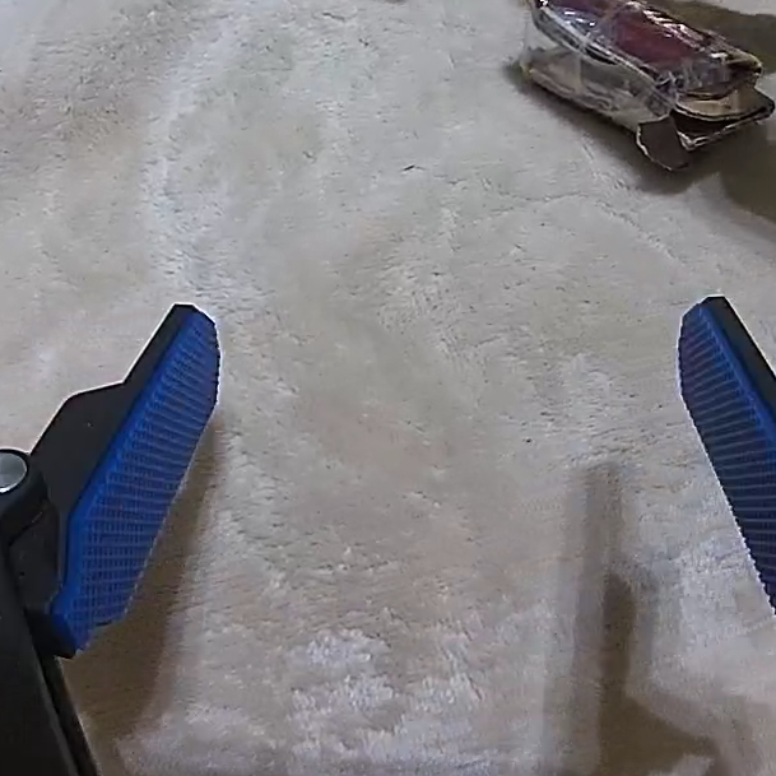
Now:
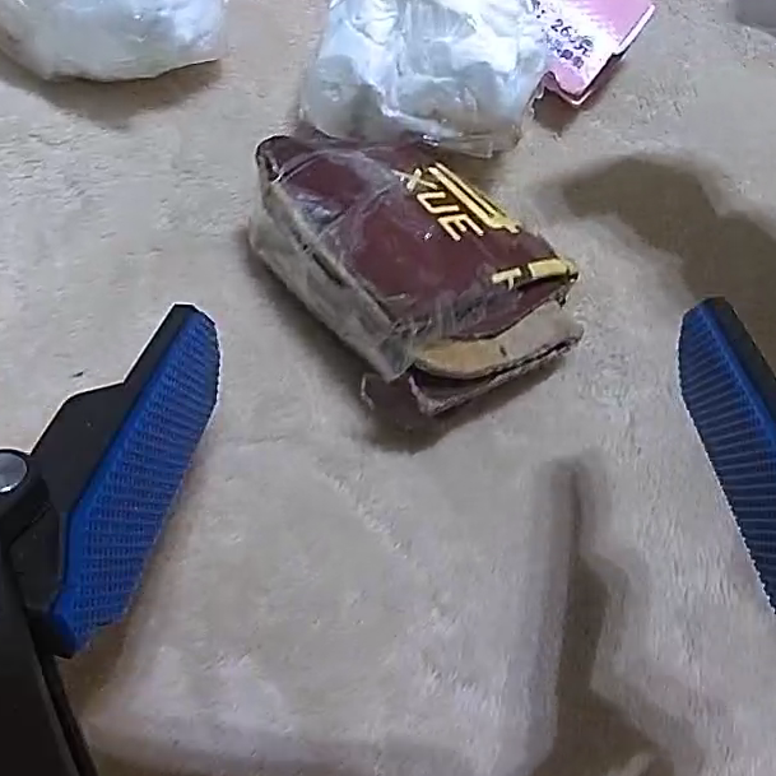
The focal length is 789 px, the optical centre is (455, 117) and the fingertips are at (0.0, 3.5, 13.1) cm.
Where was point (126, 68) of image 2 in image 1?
out of view
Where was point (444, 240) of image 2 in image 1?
[673, 35]
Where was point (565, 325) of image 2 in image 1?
[762, 97]
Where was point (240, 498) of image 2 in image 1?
[554, 238]
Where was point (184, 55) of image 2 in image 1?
out of view
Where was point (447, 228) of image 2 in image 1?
[672, 30]
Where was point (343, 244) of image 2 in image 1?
[606, 37]
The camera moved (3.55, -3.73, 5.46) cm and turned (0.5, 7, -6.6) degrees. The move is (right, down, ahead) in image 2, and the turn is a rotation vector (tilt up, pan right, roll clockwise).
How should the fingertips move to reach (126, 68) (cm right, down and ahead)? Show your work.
Match in image 1: out of view, so can't triangulate
Depth by eye ≈ 16.5 cm
Right of the camera ≈ -7.3 cm
Down from the camera ≈ -1.1 cm
Offset = (right, down, depth) − fingertips = (-7.3, -1.1, 16.5) − (0.0, 3.5, 13.1) = (-7.3, -4.6, 3.4) cm
Between the fingers? no
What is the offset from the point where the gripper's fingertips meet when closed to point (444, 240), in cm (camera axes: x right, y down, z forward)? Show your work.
Match in image 1: (673, 35)
Lens distortion: small
With the camera's turn undone = (673, 35) rotated by (-0.5, -7, 6.6) degrees = (580, 63)
Shift in y = 63 − 240 = -177 px
Pixels from centre = 63 − 117 = -54 px
Depth = (focal length × move down − pixels from centre × move ahead) ÷ shift = (789 × (-3.73) − (-54) × 5.46) ÷ (-177) = (-2942.97 − (-294.84)) ÷ (-177) = -2648.13 ÷ (-177) = 15.0 cm
Right of the camera = (x − centre x) × depth ÷ focal length = (444 − 455) × 15.0 ÷ 789 = -0.2 cm
Down from the camera = (y − centre y) × depth ÷ focal length = (240 − 117) × 15.0 ÷ 789 = 2.3 cm
Offset = (right, down, depth) − fingertips = (-0.2, 2.3, 15.0) − (0.0, 3.5, 13.1) = (-0.2, -1.2, 1.9) cm
Between the fingers? no
